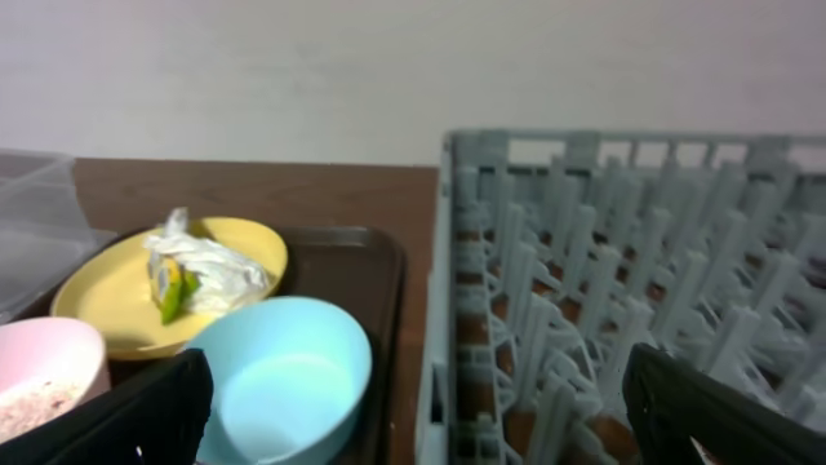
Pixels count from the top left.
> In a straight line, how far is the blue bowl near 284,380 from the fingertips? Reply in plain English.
The gap from the gripper tips to the blue bowl near 284,380 is around 22 centimetres.
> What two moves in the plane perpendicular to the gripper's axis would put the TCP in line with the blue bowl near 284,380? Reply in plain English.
In the tool frame, pointing the fingers straight at the blue bowl near 284,380 calls for a shift of 9 centimetres to the left and 14 centimetres down.
